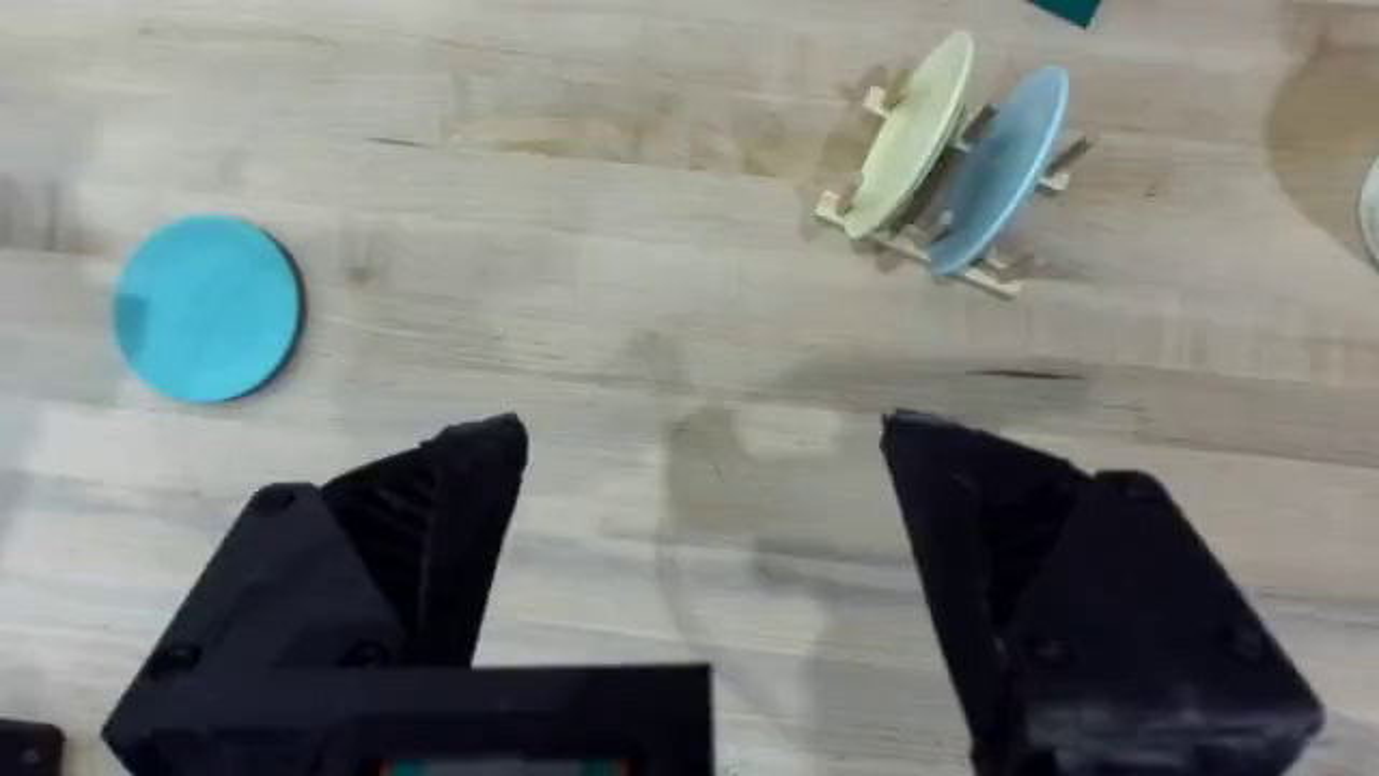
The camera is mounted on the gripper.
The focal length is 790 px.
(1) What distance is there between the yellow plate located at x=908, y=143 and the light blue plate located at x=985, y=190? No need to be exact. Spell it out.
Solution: Five centimetres.
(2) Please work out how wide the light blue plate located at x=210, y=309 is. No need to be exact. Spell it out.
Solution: Twelve centimetres.
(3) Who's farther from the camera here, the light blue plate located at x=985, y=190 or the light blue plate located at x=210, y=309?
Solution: The light blue plate located at x=210, y=309.
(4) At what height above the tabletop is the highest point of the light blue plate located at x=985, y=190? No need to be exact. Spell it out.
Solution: Eleven centimetres.
